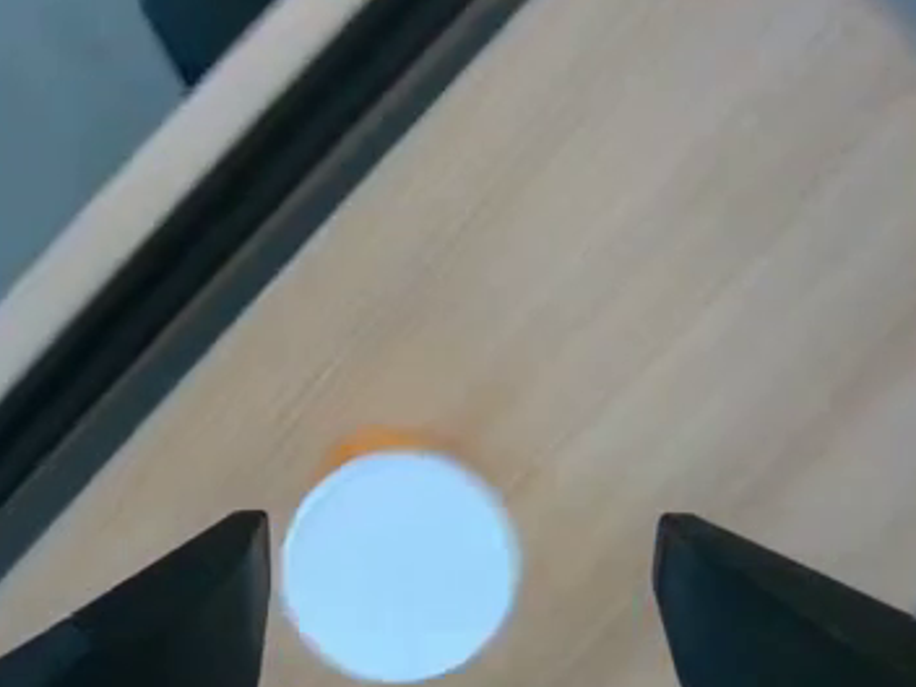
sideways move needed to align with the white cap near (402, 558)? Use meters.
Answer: 0.008 to the left
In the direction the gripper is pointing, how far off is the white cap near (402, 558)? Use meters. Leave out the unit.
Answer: 0.046
